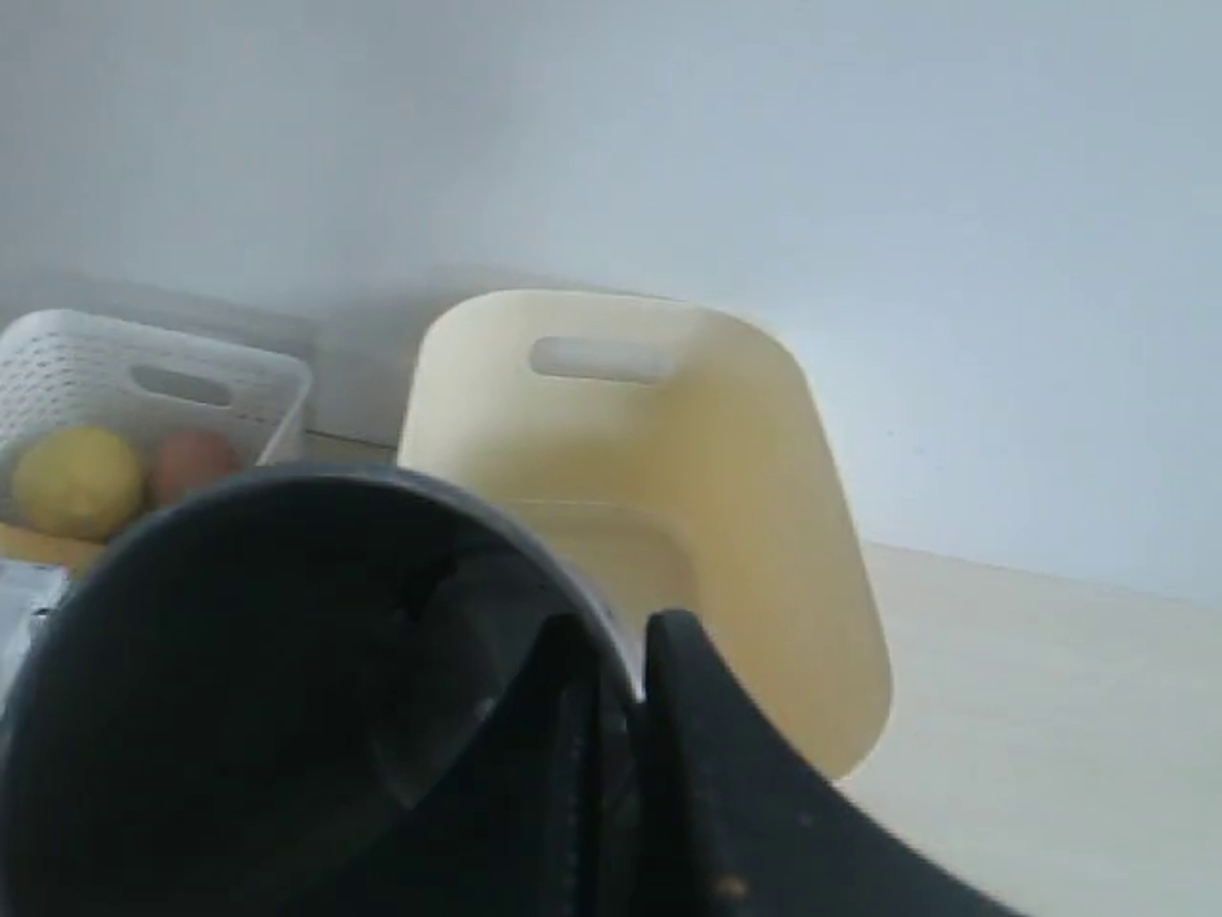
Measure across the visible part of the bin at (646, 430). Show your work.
Actual size ≈ 23.5 cm
Edges: (460, 304), (879, 625)
Size in the image = sqrt((879 - 460)^2 + (625 - 304)^2) = 528 px
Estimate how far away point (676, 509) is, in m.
0.528
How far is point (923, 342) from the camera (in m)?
0.460
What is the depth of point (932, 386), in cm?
47.6
